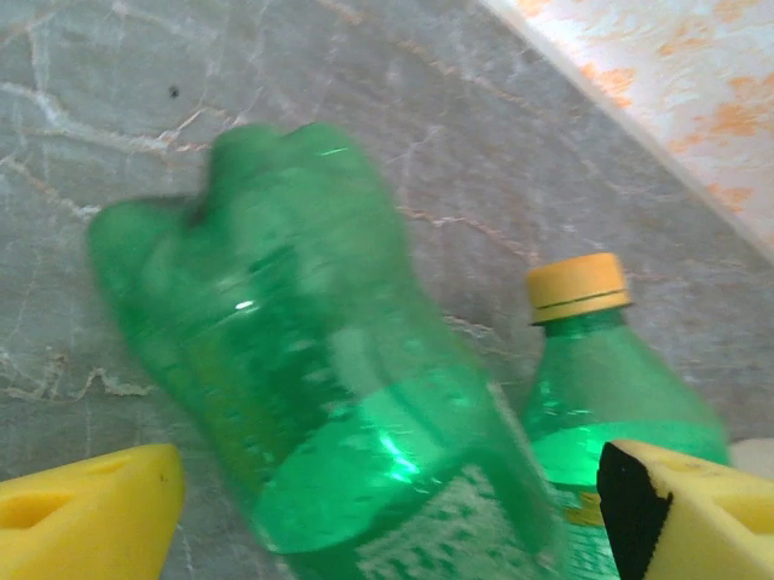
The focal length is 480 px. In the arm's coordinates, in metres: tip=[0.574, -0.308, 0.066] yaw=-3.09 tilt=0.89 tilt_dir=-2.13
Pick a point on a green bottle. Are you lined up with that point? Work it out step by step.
Green bottle: pixel (328, 387)
Where the gripper would land if lowered vertically: (387, 467)
Offset right in the image ≈ -0.017 m
Offset up in the image ≈ 0.015 m
Image right, in the arm's axes = (cos(yaw), sin(yaw)) = (cos(-3.09), sin(-3.09)) = (-0.999, -0.052)
Image up, in the arm's axes = (-sin(yaw), cos(yaw)) = (0.052, -0.999)
Move = offset right * image right + offset up * image up = -0.017 * (-0.999, -0.052) + 0.015 * (0.052, -0.999) = (0.018, -0.014) m
New position = tip + move = (0.574, -0.308) + (0.018, -0.014) = (0.592, -0.322) m
Length of the move = sqrt(0.018^2 + (-0.014)^2) = 0.023 m
Lined up (within 0.02 m)? 0.023 >= 0.02, so no
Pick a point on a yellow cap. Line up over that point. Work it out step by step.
Yellow cap: pixel (579, 286)
Where the gripper would land if lowered vertically: (387, 467)
Offset right in the image ≈ 0.074 m
Offset up in the image ≈ 0.047 m
Image right, in the arm's axes = (cos(yaw), sin(yaw)) = (cos(-3.09), sin(-3.09)) = (-0.999, -0.052)
Image up, in the arm's axes = (-sin(yaw), cos(yaw)) = (0.052, -0.999)
Move = offset right * image right + offset up * image up = 0.074 * (-0.999, -0.052) + 0.047 * (0.052, -0.999) = (-0.071, -0.051) m
New position = tip + move = (0.574, -0.308) + (-0.071, -0.051) = (0.503, -0.359) m
Length of the move = sqrt((-0.071)^2 + (-0.051)^2) = 0.087 m
Lined up before the move (within 0.02 m)? 0.087 >= 0.02, so no
